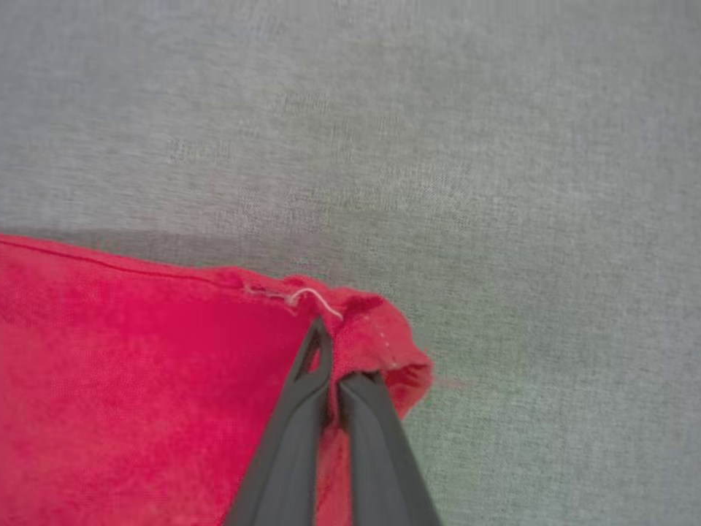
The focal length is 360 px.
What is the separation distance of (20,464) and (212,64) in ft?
0.620

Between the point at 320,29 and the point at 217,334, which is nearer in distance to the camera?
the point at 217,334

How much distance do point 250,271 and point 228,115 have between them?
7.3 centimetres

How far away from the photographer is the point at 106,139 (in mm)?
155

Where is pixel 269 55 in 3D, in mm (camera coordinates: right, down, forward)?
(-38, -98, 167)

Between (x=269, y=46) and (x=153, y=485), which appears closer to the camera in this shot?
(x=153, y=485)

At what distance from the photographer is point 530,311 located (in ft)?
0.519

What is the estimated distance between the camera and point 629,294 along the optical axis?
163 mm

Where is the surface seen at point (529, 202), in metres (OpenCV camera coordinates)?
(0.079, -0.027, 0.164)

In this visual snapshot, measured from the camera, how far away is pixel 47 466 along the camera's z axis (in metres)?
0.132

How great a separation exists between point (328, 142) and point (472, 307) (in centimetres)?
9.5

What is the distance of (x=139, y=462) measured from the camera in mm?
134

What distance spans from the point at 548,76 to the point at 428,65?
5.9 centimetres

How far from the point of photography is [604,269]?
163mm

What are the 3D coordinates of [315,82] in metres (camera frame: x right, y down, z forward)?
(-0.016, -0.083, 0.165)

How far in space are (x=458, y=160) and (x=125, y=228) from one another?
0.149m

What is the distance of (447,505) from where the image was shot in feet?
0.487

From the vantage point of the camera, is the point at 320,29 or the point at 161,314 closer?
the point at 161,314

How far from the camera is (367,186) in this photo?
0.521 ft

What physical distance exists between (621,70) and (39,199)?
0.922ft

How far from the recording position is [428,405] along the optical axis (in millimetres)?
151
